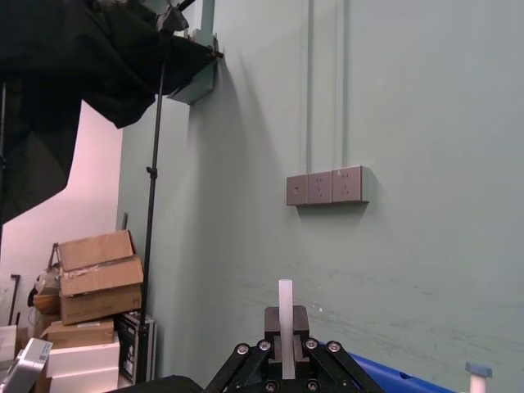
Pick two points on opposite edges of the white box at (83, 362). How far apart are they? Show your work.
True size ~ 11.8 cm
Edges: (81, 346), (85, 372)
Apparent size = sqrt((85 - 81)**2 + (372 - 346)**2) = 26 px
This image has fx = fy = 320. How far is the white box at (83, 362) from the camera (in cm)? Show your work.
Depth = focal length * true size / apparent size = 320 * 11.8 / 26 = 145.2 cm
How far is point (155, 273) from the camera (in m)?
1.783
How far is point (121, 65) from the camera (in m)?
1.094
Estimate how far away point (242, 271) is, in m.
1.166
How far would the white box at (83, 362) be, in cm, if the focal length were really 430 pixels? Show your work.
Depth = focal length * true size / apparent size = 430 * 11.8 / 26 = 195.2 cm
